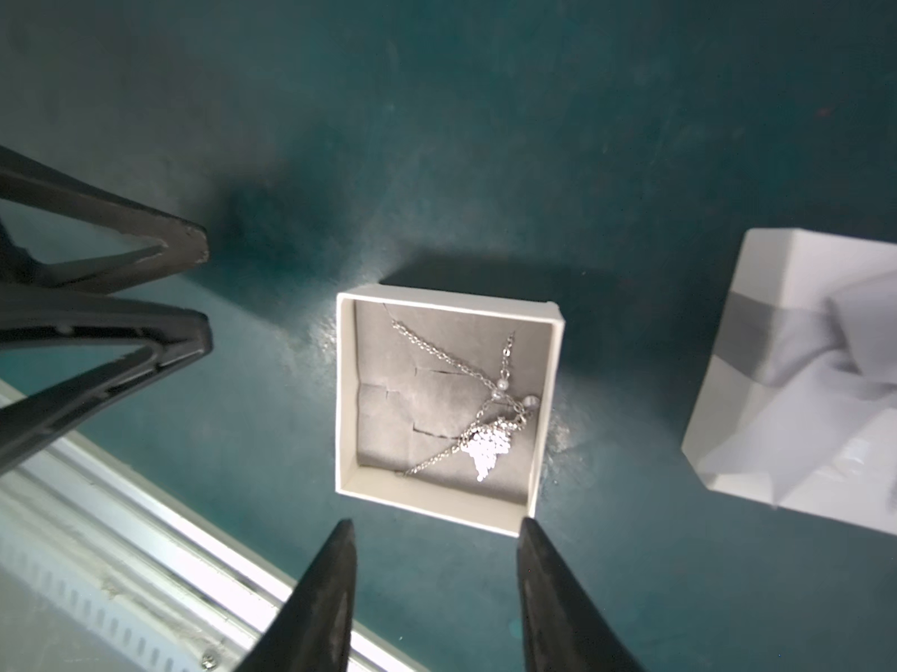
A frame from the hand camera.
- required lateral move for the lid at pixel (811, 407): right
- the open box at pixel (438, 505) separation from fingertips: 0.06 meters
- Gripper-view vertical move to the lid at pixel (811, 407): up
